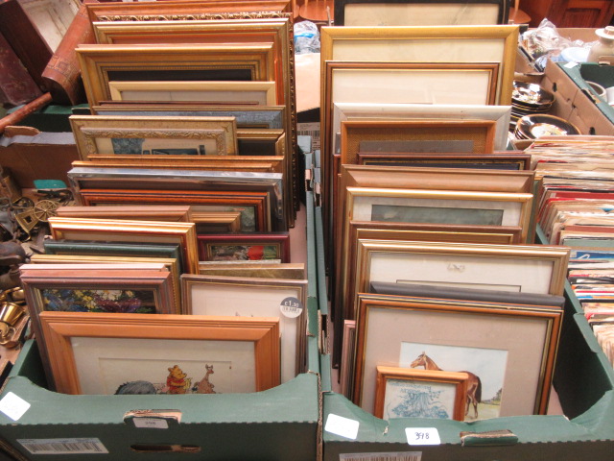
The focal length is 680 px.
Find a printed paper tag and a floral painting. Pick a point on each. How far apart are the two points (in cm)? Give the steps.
Printed paper tag: pixel (63, 446), depth ≈ 85.4 cm
Floral painting: pixel (99, 301), depth ≈ 88.4 cm
Gap across the image ≈ 18.3 cm
Depth gap = 88.4 − 85.4 = 3.0 cm
Distance = √(gap across the image² + depth gap²) = √(18.3² + 3.0²) = 18.5 cm
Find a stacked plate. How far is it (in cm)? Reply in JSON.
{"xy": [543, 127], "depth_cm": 142.0}
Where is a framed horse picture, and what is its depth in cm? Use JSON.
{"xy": [462, 348], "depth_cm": 89.1}
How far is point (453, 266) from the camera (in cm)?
89.0
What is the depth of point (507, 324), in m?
0.869
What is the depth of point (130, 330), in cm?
86.3
